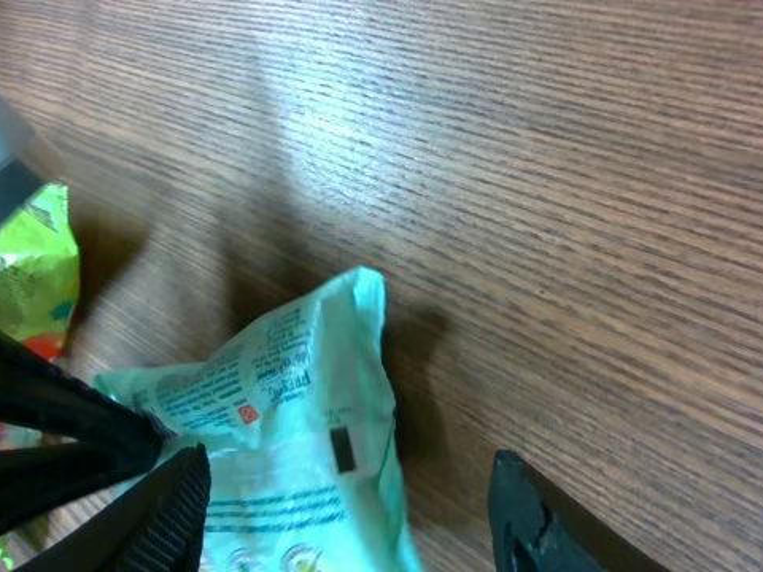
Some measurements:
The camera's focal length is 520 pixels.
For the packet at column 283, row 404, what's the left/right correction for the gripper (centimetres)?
From here, 1.7 centimetres left.
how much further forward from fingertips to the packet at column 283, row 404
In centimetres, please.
Roughly 3.9 centimetres ahead of the tips.
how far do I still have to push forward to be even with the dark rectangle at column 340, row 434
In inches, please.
1.2 inches forward.
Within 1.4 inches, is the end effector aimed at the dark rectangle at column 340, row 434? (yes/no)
yes
